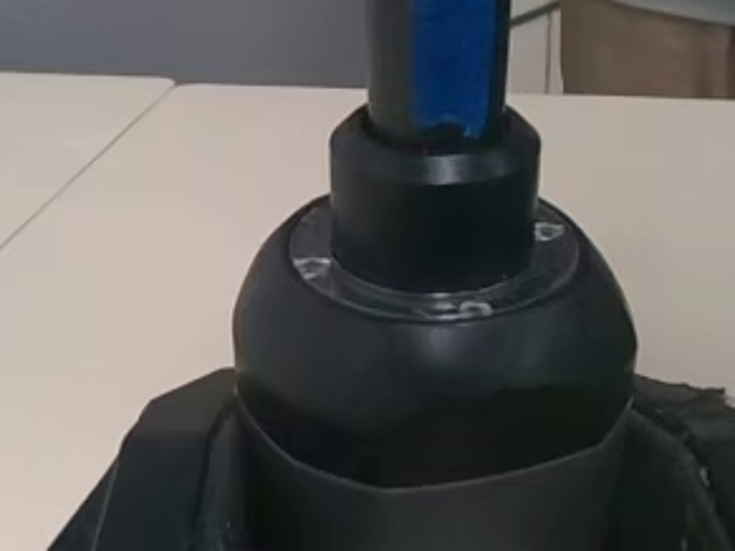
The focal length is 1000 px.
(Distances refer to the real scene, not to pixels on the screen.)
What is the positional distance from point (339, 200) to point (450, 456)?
2.1 cm

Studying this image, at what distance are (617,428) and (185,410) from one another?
35 millimetres

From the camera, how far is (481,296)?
7.4 cm

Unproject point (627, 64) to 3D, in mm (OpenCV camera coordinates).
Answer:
(231, -187, 897)

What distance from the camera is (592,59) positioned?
90.7 cm

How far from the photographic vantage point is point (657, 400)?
0.268 ft

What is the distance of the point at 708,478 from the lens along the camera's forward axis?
0.236 feet

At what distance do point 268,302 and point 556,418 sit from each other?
24 millimetres

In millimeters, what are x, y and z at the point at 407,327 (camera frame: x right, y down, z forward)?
(3, 4, 73)

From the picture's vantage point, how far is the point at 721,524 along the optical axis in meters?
0.068

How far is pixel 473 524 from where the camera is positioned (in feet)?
0.250

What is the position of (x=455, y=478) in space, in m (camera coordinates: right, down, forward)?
(0.007, 0.015, 0.074)

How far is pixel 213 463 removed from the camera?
7.6 cm

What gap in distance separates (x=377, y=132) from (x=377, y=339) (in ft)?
0.050

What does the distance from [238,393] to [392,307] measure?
0.67 inches

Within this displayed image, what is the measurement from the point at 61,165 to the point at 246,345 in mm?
437

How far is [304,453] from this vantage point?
0.077 m

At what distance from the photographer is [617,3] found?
883mm
